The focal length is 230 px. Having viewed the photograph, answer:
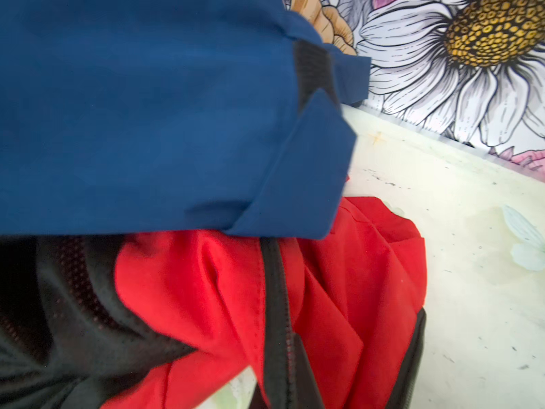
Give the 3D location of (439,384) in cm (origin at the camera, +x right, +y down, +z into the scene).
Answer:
(15.1, 15.1, 18.9)

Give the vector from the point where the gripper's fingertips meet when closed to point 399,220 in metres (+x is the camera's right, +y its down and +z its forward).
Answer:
(0.140, -0.037, 0.158)

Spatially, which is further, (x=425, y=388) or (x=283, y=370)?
(x=425, y=388)

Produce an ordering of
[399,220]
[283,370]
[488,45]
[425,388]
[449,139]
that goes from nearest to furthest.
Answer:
[283,370] → [425,388] → [399,220] → [488,45] → [449,139]

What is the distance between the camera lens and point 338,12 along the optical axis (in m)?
0.375

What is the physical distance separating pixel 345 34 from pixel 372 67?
6.8cm

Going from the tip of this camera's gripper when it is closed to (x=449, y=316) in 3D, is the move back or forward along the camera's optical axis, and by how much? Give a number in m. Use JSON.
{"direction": "forward", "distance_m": 0.127}

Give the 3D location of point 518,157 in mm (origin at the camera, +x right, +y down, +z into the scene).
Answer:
(391, -69, 342)

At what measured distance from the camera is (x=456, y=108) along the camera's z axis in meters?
0.354

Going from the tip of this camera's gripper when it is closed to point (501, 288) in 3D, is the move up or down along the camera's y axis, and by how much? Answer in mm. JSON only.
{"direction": "down", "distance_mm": 31}

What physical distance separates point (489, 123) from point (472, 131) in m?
0.023

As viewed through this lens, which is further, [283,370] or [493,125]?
[493,125]

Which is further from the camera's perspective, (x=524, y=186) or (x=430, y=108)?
(x=430, y=108)

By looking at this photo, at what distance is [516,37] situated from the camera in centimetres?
27.3

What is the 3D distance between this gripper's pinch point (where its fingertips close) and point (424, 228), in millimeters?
263

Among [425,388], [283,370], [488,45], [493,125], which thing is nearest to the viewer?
[283,370]

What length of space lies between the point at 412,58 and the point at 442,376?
1.293 feet

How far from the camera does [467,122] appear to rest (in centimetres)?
35.6

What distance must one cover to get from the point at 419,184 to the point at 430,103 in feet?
0.502

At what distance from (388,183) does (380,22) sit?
0.760 feet

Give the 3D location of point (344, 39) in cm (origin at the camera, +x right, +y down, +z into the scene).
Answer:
(12.4, -26.1, 39.4)

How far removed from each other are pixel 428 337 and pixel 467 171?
24.1 cm

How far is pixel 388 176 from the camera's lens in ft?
1.061

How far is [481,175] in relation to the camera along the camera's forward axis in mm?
316

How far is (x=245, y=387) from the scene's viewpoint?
7.75 inches

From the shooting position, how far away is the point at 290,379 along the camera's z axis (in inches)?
2.49

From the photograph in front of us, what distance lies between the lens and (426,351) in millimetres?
204
